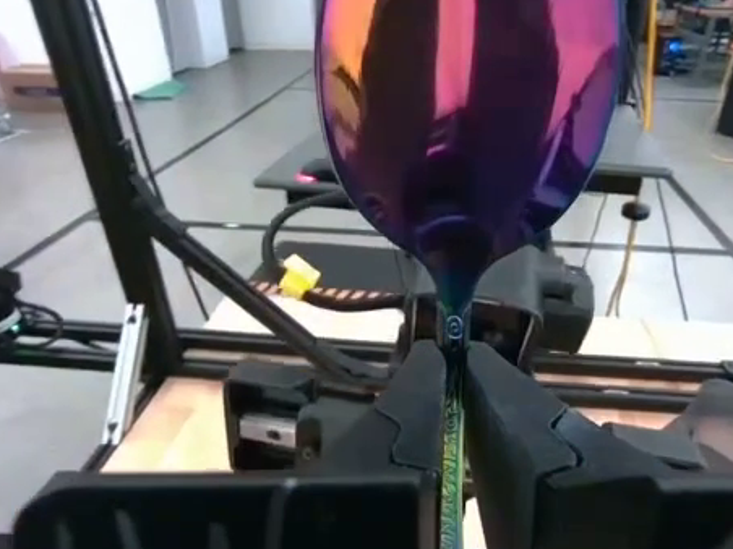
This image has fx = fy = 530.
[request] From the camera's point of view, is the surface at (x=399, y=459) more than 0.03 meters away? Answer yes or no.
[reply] Yes.
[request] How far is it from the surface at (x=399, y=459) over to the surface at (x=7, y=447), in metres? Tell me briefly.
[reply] Looks like 2.07 meters.
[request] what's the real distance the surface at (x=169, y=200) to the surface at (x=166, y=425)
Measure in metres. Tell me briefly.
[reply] Best guess: 2.87 meters.
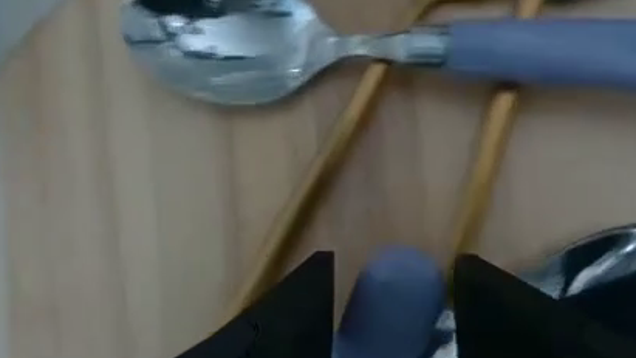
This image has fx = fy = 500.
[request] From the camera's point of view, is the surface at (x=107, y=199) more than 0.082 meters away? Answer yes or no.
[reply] Yes.
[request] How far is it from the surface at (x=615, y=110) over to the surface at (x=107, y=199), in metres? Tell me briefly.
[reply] Looks like 0.13 meters.
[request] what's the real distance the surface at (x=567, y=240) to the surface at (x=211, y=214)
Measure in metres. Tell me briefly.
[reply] Best guess: 0.09 meters.
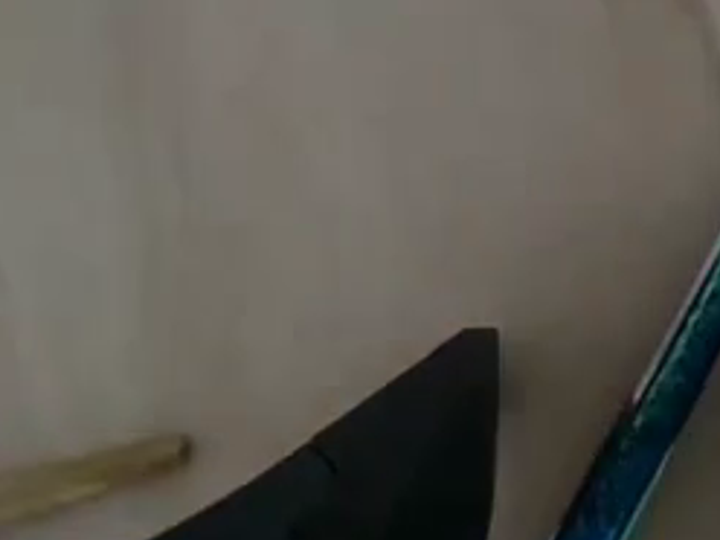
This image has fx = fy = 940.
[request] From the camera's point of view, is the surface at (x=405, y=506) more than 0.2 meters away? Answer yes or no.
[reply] No.
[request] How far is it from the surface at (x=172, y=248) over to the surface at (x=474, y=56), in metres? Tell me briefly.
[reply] Looks like 0.04 meters.
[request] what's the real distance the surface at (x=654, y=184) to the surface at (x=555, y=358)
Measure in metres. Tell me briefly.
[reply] Best guess: 0.02 meters.
